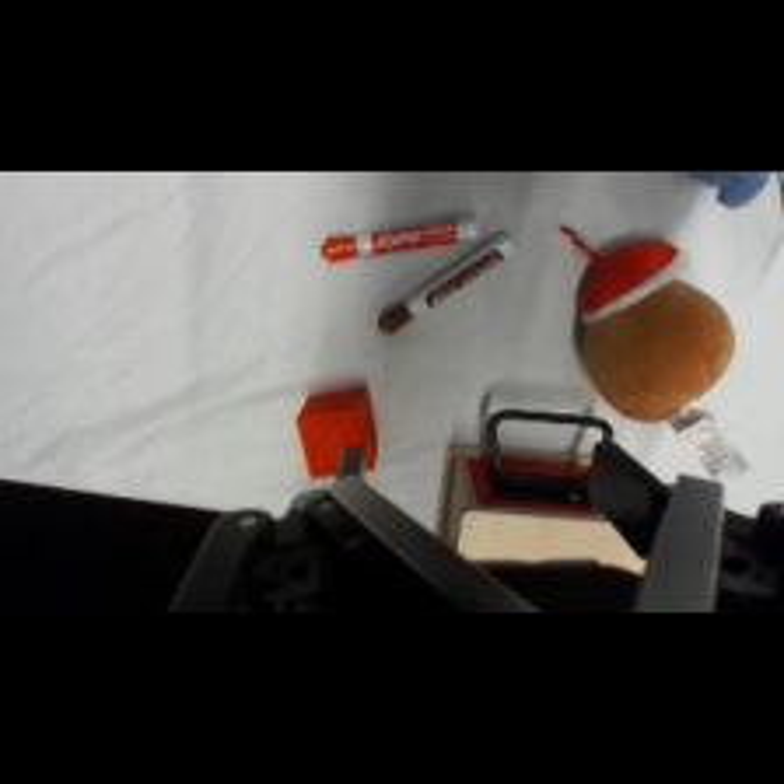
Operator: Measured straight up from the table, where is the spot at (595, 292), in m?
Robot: 0.030 meters.
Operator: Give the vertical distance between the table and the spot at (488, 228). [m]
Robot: 0.000 meters.
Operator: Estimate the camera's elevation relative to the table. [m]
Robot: 0.363 meters.
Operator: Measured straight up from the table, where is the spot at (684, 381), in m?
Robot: 0.079 meters.
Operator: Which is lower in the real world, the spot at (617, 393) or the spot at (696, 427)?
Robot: The spot at (617, 393).
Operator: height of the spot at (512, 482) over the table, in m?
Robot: 0.060 meters.
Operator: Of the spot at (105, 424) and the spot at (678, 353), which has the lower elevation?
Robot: The spot at (105, 424).
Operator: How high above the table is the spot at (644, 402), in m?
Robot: 0.068 meters.
